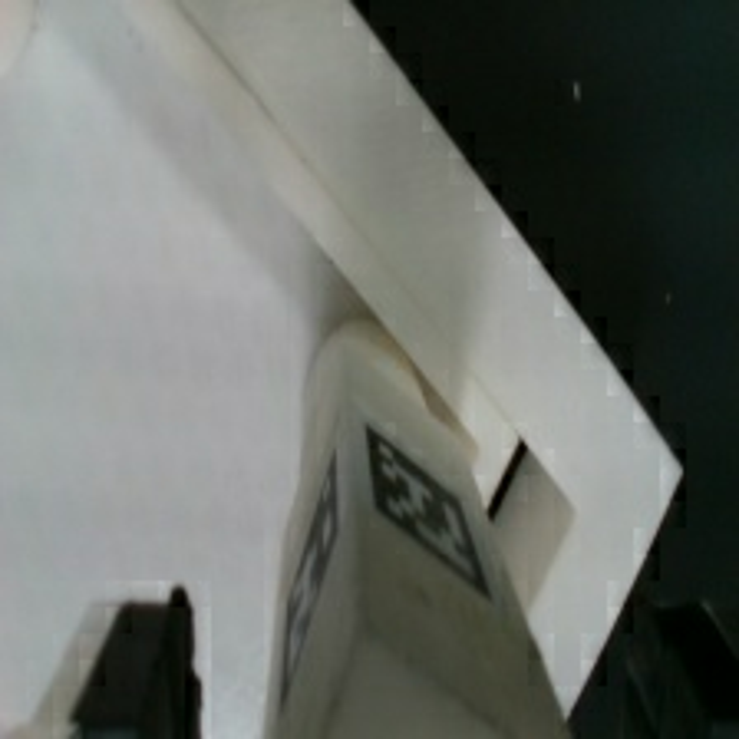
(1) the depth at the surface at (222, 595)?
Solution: The depth is 15.0 centimeters.
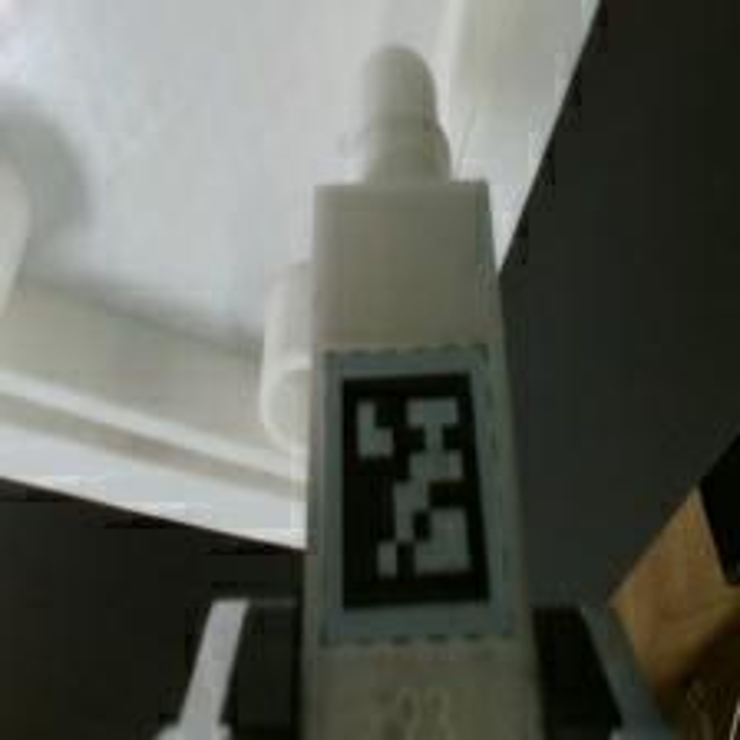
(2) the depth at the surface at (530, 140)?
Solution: The depth is 13.8 centimeters.
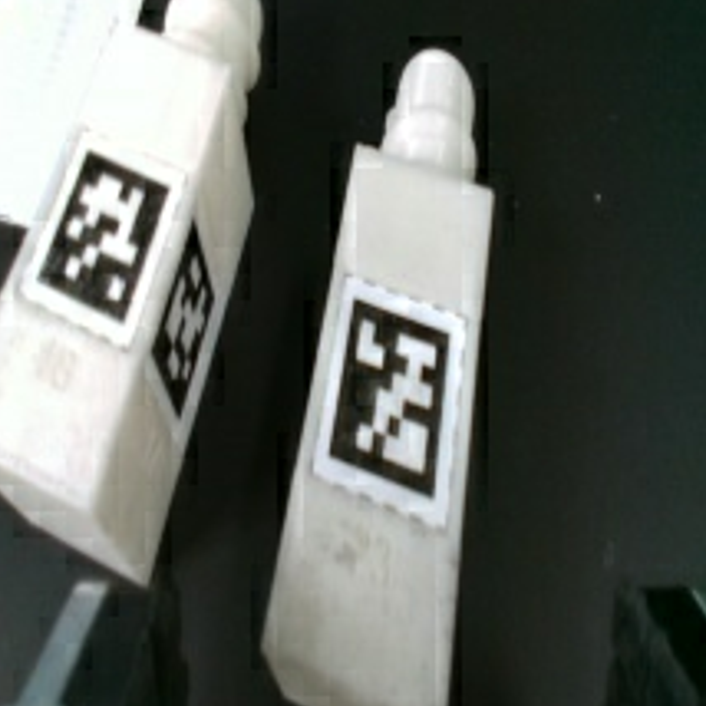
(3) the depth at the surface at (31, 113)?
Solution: The depth is 15.3 centimeters.
